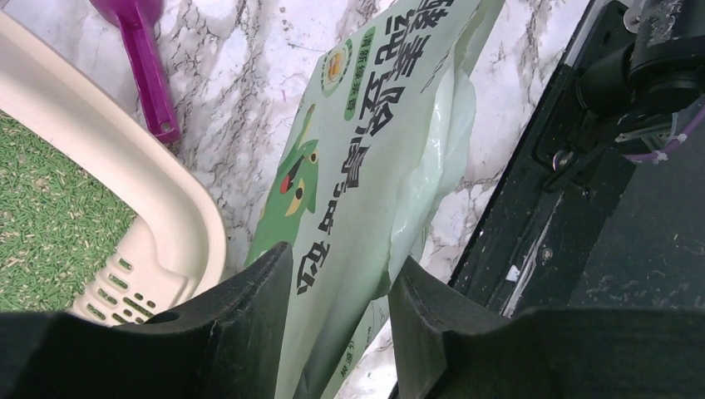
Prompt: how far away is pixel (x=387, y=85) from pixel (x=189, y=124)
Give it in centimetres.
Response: My estimate is 24 cm.

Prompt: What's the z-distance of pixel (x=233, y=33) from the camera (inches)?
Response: Around 13 in.

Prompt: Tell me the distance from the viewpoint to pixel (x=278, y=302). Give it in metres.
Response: 0.12 m from the camera.

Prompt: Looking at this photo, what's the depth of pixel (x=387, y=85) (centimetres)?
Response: Roughly 16 cm from the viewpoint.

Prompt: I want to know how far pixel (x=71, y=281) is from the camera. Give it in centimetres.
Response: 31 cm, roughly.

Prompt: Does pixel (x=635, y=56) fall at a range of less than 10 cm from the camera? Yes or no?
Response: no

